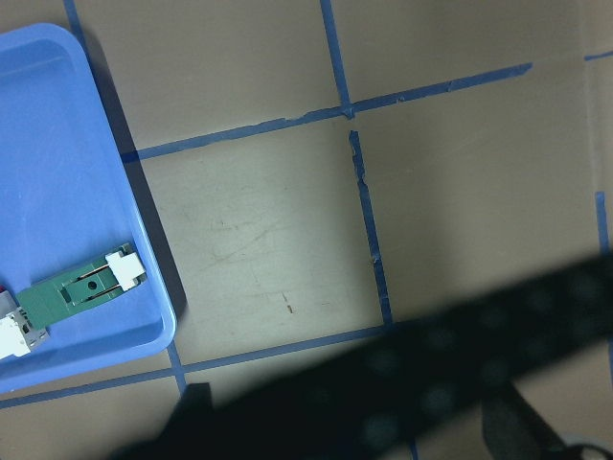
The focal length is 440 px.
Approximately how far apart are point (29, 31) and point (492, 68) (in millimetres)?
441

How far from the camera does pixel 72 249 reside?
47.1 centimetres

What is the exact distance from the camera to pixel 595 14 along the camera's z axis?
0.426m

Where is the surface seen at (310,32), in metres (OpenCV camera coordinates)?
(0.000, -0.191, 0.429)

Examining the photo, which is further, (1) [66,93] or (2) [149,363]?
(2) [149,363]

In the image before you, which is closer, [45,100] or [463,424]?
[45,100]

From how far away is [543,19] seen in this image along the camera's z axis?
1.401 feet

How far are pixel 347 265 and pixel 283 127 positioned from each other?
159 millimetres

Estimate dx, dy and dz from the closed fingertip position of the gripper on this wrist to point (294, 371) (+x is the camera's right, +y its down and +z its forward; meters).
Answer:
(-0.030, 0.102, 0.340)

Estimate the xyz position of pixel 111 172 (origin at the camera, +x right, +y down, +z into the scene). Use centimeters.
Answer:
(-19.4, -5.5, 43.2)

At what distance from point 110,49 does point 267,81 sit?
156 millimetres

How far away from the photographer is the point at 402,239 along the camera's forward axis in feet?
1.544

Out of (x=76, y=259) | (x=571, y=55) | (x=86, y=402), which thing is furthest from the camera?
(x=86, y=402)

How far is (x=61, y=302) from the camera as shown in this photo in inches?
17.57

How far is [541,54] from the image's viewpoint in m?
0.434

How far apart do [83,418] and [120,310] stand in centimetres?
14.6

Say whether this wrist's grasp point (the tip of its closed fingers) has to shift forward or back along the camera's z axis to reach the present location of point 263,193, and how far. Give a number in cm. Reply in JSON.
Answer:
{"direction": "forward", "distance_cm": 30.0}

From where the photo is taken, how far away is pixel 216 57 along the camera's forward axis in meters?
0.433

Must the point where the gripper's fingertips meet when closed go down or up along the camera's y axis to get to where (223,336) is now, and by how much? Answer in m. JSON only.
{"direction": "down", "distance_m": 0.061}

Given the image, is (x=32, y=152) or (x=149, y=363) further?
(x=149, y=363)

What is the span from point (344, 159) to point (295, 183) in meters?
0.056

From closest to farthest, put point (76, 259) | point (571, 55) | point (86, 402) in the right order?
point (571, 55) → point (76, 259) → point (86, 402)

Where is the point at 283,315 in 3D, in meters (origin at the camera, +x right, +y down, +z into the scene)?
(-0.031, 0.095, 0.487)

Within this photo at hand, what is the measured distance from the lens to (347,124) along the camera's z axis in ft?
1.465

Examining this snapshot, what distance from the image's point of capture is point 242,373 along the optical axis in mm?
501

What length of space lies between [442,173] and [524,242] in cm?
11.8

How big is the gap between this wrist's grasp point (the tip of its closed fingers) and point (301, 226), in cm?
31.4
